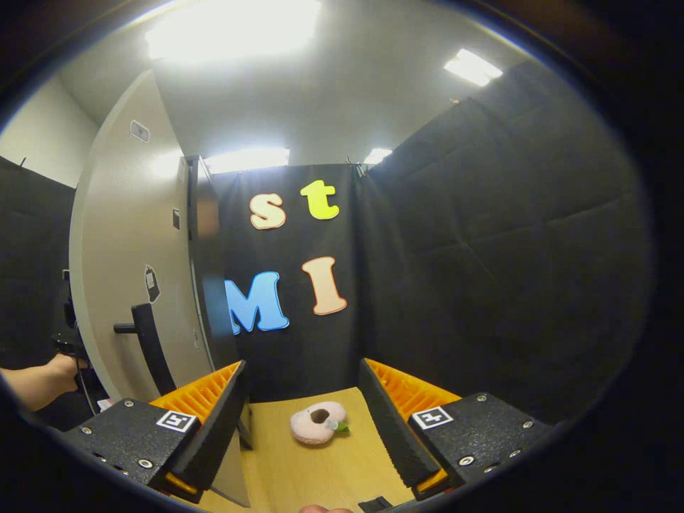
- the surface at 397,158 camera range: 958 millimetres
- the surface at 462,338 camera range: 665 millimetres
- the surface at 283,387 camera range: 818 millimetres
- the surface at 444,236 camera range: 765 millimetres
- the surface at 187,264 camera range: 386 millimetres
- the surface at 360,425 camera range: 526 millimetres
